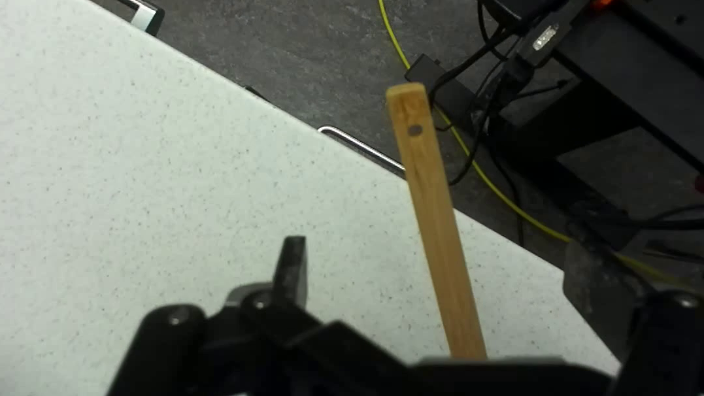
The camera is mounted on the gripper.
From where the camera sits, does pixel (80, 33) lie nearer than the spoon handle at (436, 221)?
no

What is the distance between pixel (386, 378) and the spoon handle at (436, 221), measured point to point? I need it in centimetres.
11.2 centimetres

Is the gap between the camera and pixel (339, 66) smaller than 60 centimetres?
no

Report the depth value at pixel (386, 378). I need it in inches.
3.3 inches

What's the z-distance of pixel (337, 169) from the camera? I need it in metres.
0.331 metres

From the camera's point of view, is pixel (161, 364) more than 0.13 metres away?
no

